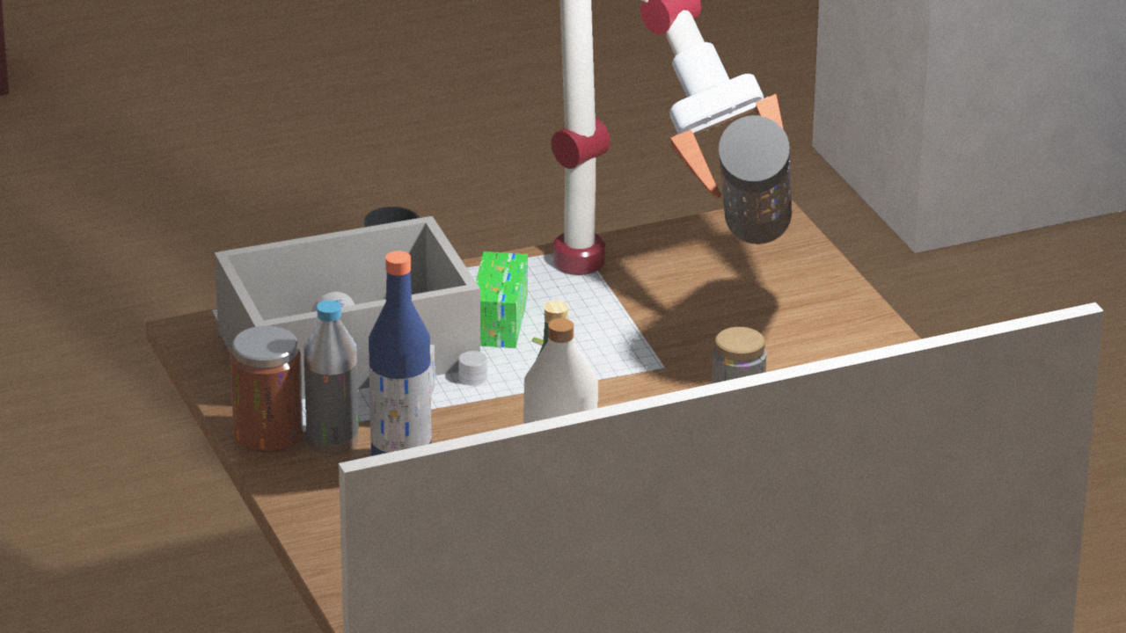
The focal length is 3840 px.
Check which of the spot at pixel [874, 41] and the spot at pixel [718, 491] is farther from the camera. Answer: spot at pixel [874, 41]
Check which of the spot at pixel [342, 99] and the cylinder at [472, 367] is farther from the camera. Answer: spot at pixel [342, 99]
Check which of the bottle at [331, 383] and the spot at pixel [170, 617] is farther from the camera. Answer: spot at pixel [170, 617]
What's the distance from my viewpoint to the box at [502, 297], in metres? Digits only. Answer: 5.04
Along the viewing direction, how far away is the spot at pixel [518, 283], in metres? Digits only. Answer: 5.07
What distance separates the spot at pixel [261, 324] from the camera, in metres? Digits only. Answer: 4.88
